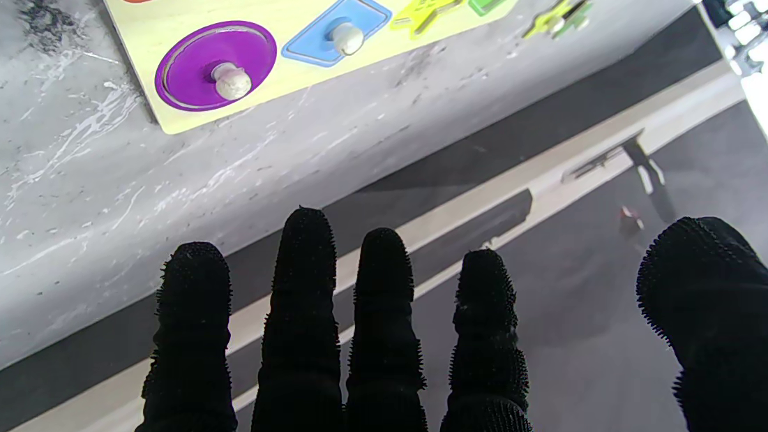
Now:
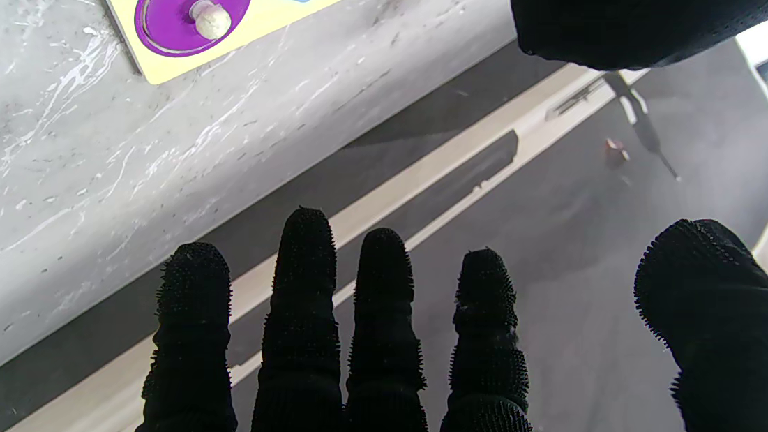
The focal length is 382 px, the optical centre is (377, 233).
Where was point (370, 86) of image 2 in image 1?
[388, 138]
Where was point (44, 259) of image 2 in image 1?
[41, 283]
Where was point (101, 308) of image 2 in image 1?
[94, 330]
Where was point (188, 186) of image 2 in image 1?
[196, 221]
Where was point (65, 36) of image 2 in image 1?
[84, 89]
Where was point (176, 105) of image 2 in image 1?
[190, 151]
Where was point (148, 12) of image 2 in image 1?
[170, 72]
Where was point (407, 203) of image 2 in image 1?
[414, 252]
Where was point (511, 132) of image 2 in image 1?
[526, 192]
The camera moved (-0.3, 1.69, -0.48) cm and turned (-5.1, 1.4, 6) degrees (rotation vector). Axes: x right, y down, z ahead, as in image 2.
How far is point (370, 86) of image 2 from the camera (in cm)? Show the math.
In image 1: (388, 138)
Lens distortion: small
Without the rotation = (388, 138) rotated by (5.1, -1.4, -6) degrees = (367, 101)
Shift in y = 101 - 86 = 15 px
Pixels from centre = 101 - 233 = -132 px
Depth = (focal length * move down - pixels from centre * move ahead) / shift = (382 * 1.69 - (-132) * (-0.48)) / 15 = (645.58 - 63.36) / 15 = 582.22 / 15 = 38.8 cm
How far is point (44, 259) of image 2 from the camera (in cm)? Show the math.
In image 1: (41, 283)
Lens distortion: small
Without the rotation = (41, 283) rotated by (5.1, -1.4, -6) degrees = (34, 285)
Shift in y = 285 - 259 = 26 px
Pixels from centre = 285 - 233 = 52 px
Depth = (focal length * move down - pixels from centre * move ahead) / shift = (382 * 1.69 - 52 * (-0.48)) / 26 = (645.58 - (-24.96)) / 26 = 670.54 / 26 = 25.8 cm
